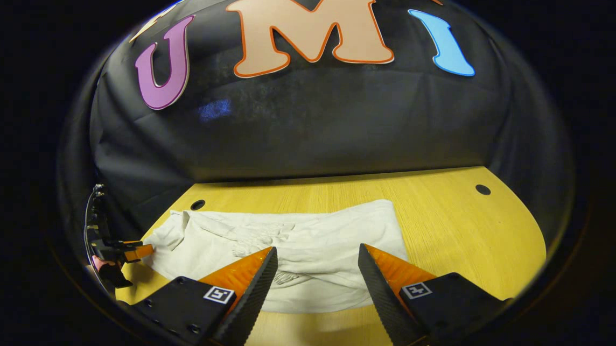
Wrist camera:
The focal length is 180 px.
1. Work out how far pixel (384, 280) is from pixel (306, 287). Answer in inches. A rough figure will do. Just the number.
6
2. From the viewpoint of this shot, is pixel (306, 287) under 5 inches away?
No
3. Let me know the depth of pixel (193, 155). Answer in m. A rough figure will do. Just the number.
0.41
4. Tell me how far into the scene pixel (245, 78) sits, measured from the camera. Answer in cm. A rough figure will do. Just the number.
29
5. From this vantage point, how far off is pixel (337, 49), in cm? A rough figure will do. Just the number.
26
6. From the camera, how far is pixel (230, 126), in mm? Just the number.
364
